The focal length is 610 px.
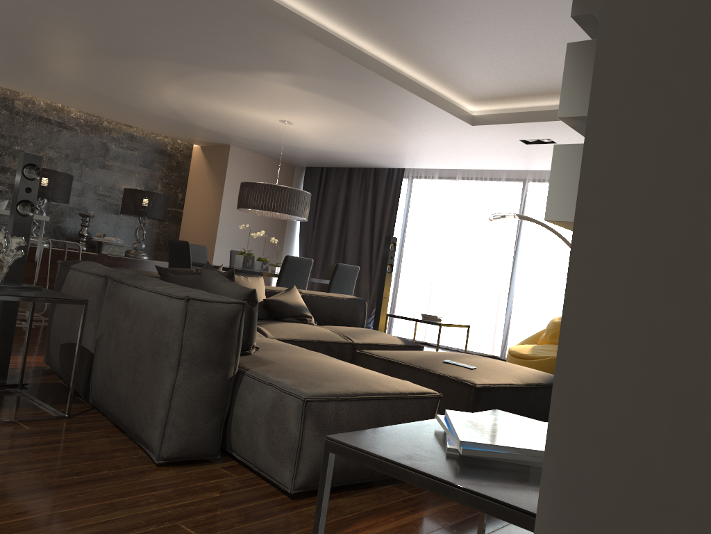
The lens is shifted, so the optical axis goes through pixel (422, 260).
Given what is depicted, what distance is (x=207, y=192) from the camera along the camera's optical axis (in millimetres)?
9126

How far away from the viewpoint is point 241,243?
30.4 ft

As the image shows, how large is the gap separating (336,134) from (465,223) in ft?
7.79

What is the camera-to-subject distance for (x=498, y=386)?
3.26m

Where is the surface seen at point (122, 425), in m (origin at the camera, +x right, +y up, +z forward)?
(-1.34, -0.73, 2.72)

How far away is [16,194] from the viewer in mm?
3339

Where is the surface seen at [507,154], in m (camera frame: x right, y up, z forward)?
(0.99, 1.24, 7.10)

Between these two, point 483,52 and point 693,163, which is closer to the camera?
point 693,163

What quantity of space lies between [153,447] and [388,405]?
938mm

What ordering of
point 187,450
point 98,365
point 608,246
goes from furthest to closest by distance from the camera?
point 98,365 > point 187,450 > point 608,246

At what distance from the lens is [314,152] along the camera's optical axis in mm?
8639

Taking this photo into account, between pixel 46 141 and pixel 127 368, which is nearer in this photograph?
pixel 127 368

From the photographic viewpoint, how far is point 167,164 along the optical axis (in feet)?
30.2

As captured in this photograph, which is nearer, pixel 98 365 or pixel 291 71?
pixel 98 365

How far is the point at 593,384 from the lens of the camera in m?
0.58

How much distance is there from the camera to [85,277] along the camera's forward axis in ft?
11.4

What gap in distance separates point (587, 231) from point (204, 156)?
31.1 ft

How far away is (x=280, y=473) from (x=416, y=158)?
20.4 ft

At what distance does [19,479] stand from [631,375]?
2.30m

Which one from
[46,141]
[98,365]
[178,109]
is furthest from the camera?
[46,141]

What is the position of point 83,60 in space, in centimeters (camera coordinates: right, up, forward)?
(-319, 188, 574)

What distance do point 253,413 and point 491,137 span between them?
4.66 metres

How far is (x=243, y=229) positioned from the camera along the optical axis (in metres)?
9.26
